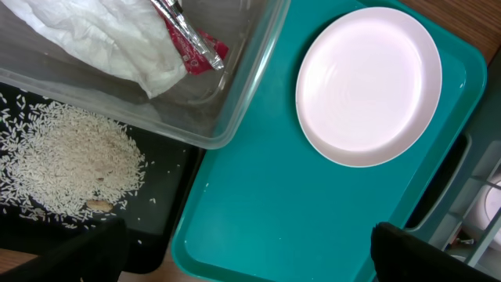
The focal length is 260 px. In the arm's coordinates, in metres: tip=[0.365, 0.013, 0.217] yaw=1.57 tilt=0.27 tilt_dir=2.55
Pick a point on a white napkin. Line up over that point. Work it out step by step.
White napkin: at (95, 35)
Going straight down, the gripper lands at: (223, 128)
Offset right in the picture ≈ -0.119 m
Offset up in the picture ≈ 0.095 m
Picture right, in the arm's axes = (cos(yaw), sin(yaw)) = (cos(1.57), sin(1.57)) = (0.001, 1.000)
Picture up, in the arm's axes = (-sin(yaw), cos(yaw)) = (-1.000, 0.001)
Move = offset right × picture right + offset up × picture up = -0.119 × (0.001, 1.000) + 0.095 × (-1.000, 0.001) = (-0.095, -0.119) m
Goal = tip + move = (0.365, 0.013) + (-0.095, -0.119) = (0.270, -0.106) m
Distance to move = √((-0.095)² + (-0.119)²) = 0.152 m
Lined up already (within 0.02 m)? 0.152 ≥ 0.02, so no
